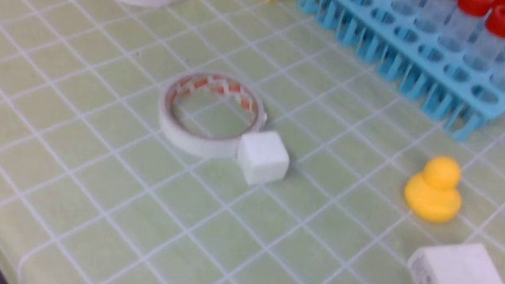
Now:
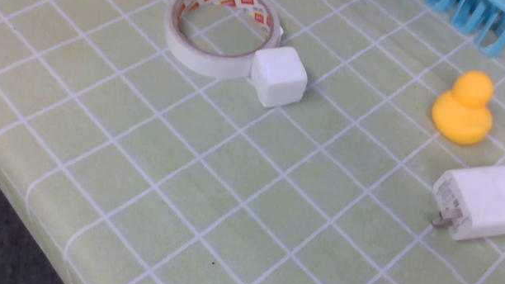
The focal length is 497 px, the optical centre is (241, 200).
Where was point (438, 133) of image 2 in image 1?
[411, 211]
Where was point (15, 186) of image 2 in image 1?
[8, 257]
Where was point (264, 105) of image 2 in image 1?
[249, 183]
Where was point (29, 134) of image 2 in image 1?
[25, 207]
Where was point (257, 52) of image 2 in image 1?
[243, 136]
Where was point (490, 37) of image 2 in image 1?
[458, 123]
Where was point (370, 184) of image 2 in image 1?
[348, 258]
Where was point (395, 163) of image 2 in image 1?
[371, 238]
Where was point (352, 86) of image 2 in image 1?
[331, 166]
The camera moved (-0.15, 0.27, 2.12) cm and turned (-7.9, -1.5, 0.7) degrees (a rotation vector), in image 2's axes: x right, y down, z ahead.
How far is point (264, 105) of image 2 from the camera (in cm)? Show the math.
In image 1: (249, 183)
Lens distortion: small
Corrected for the turn = (249, 183) rotated by (7.9, 1.5, -0.7) degrees = (262, 113)
Shift in y = 113 - 105 = 8 px, too small to triangulate
Depth ≈ 39.8 cm
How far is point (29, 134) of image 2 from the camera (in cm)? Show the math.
In image 1: (25, 207)
Lens distortion: small
Corrected for the turn = (25, 207) rotated by (7.9, 1.5, -0.7) degrees = (39, 141)
Shift in x = 39 - 29 = 10 px
Pixels from centre = 39 - 241 = -202 px
Depth = (focal length · move right - pixels from centre · move ahead) / shift = (497 · (-0.15) - (-202) · 2.12) / 10 = (-74.55 - (-428.24)) / 10 = 353.69 / 10 = 35.4 cm
